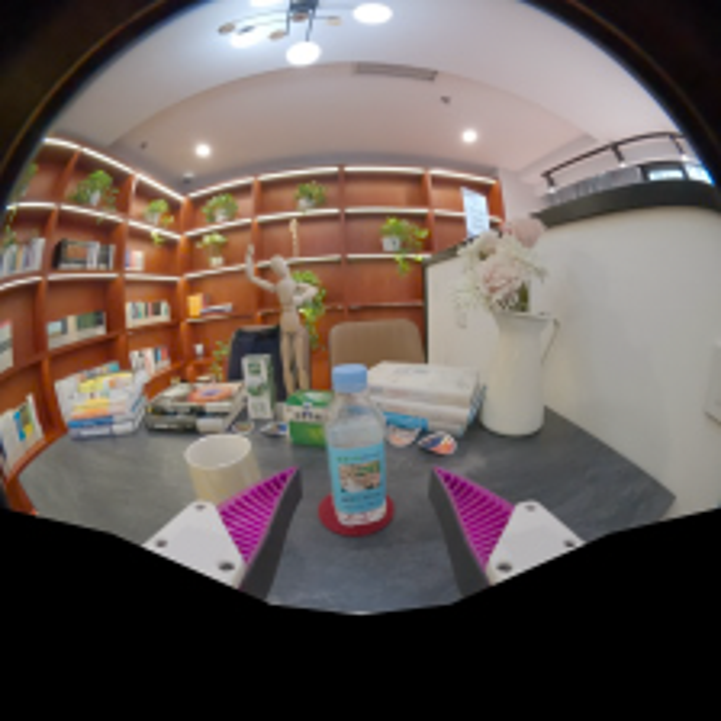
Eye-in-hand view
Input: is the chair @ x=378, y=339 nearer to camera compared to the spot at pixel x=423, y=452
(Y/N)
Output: N
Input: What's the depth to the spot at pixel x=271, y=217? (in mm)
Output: 2166 mm, roughly.
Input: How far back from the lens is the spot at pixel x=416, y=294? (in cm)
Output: Close to 255.3 cm.
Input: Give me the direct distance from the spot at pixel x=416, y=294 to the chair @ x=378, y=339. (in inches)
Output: approx 61.3 in
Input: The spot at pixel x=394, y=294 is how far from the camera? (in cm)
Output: I'd estimate 254.1 cm.
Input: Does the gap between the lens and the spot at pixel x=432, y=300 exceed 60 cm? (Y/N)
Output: Y
